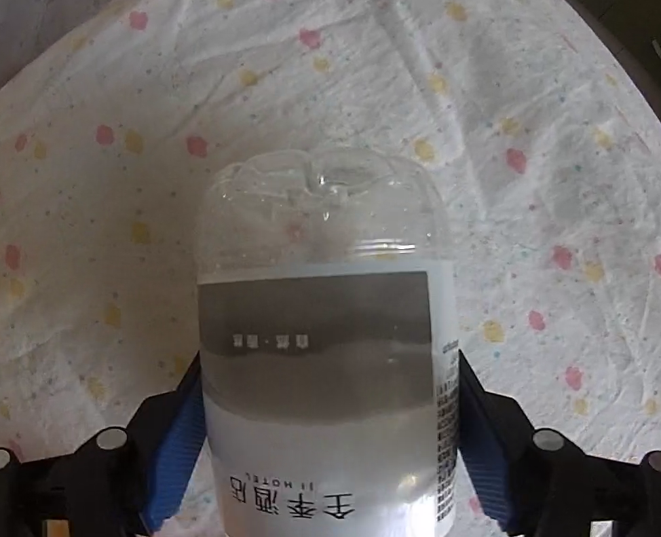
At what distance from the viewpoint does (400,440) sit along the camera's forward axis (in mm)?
71

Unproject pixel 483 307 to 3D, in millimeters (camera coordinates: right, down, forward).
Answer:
(51, 13, 133)

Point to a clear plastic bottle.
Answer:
[327,354]

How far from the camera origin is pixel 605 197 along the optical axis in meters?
0.131

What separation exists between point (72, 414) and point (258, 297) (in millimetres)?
97

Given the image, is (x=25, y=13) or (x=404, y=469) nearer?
(x=404, y=469)

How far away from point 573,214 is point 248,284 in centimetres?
12.1

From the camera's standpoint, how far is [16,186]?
0.410ft

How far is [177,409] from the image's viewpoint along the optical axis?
0.281 ft

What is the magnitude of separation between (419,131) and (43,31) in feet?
2.601

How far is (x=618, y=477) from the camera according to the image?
0.064m

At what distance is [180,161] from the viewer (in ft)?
0.429

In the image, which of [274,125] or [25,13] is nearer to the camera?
[274,125]

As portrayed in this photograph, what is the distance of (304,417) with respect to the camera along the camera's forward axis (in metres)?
0.072

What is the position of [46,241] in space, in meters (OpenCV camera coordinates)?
(-0.101, -0.009, 0.124)

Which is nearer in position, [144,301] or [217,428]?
[217,428]

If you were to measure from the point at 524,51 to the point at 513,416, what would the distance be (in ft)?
0.429

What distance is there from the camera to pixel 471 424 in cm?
8.6
